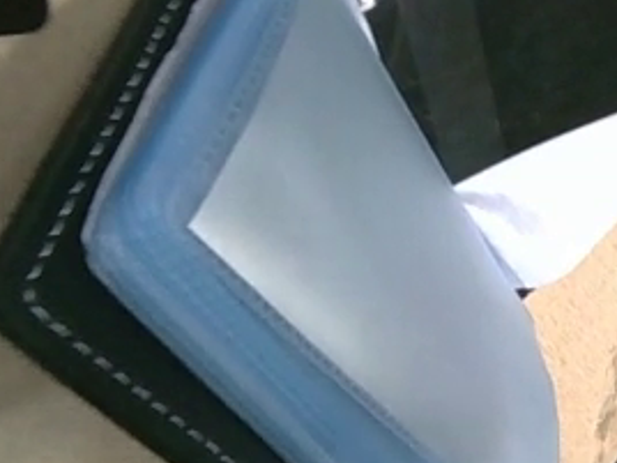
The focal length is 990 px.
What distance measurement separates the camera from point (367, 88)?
6.40 inches

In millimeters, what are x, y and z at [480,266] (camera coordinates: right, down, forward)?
(32, 6, 184)

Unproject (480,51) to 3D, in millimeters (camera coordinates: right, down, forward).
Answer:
(30, -31, 174)

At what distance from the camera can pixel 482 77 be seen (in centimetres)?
17.6

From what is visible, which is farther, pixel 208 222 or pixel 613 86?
pixel 613 86

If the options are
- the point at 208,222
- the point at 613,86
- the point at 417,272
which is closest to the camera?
the point at 208,222

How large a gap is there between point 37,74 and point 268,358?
54 mm

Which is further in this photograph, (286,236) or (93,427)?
(93,427)

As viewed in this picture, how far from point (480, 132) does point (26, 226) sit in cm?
9.6

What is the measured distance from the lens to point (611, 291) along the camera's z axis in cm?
22.9

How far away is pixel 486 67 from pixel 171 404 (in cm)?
9.1

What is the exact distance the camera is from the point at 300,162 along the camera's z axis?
13.9 centimetres

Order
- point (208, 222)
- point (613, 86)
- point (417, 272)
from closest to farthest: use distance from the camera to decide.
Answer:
point (208, 222) → point (417, 272) → point (613, 86)

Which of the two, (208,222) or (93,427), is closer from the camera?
(208,222)

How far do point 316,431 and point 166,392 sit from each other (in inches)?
0.89

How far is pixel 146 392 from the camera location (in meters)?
0.112

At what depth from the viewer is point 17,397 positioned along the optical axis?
16.4 centimetres

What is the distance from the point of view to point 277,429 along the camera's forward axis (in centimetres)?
12.4

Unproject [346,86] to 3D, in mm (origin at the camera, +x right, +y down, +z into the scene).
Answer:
(7, -22, 156)

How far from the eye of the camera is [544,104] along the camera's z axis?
184 mm

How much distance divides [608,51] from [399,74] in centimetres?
4.2

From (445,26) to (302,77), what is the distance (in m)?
0.036

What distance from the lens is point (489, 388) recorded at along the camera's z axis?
0.552 feet
